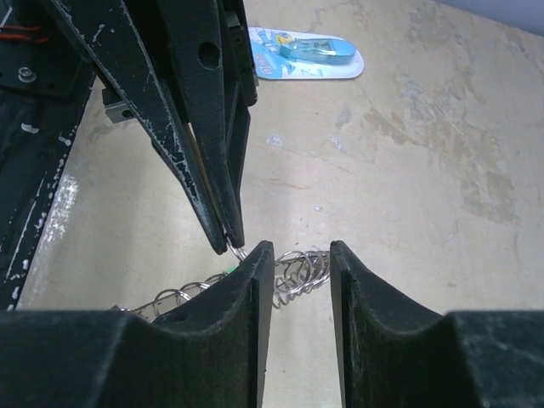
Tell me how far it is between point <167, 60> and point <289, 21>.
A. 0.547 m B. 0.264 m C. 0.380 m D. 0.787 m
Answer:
C. 0.380 m
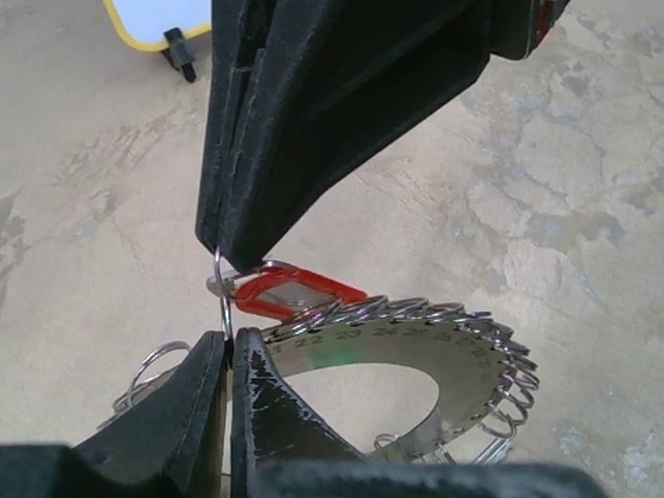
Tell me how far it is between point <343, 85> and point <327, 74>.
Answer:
0.004 m
